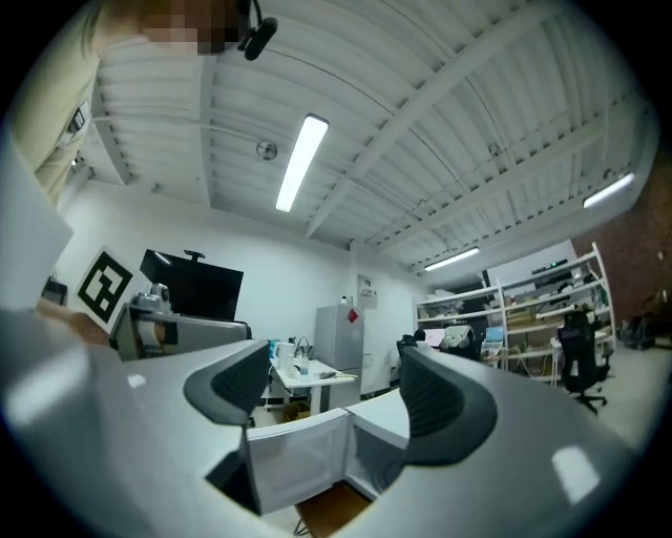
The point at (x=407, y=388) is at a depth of 65 mm.
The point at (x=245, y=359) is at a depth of 62 mm.
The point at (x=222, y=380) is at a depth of 45 mm.
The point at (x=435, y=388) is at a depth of 49 mm.
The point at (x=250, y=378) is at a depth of 64 mm.
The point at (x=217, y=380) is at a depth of 43 mm.
